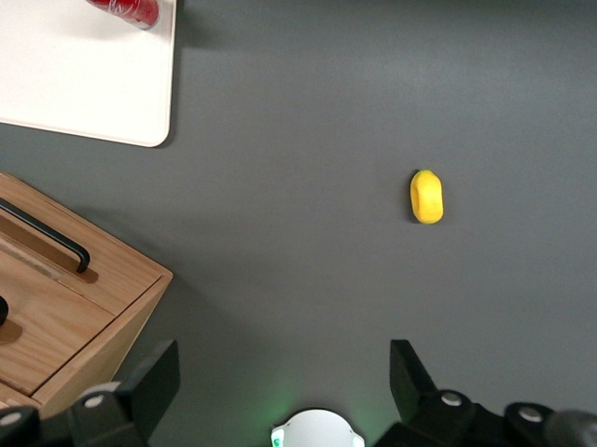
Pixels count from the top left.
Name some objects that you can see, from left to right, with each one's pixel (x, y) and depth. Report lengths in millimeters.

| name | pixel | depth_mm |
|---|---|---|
| wooden drawer cabinet | [66, 331] | 414 |
| white tray | [67, 66] | 548 |
| yellow object | [425, 186] | 535 |

